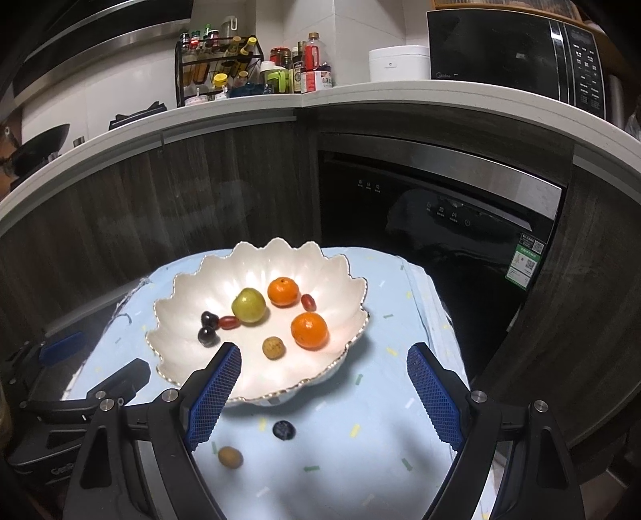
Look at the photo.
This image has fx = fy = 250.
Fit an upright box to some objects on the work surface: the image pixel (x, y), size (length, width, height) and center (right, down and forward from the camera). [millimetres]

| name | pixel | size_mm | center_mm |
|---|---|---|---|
| blueberry | [207, 336] | [26, 13, 29] | [-149, 105, 296] |

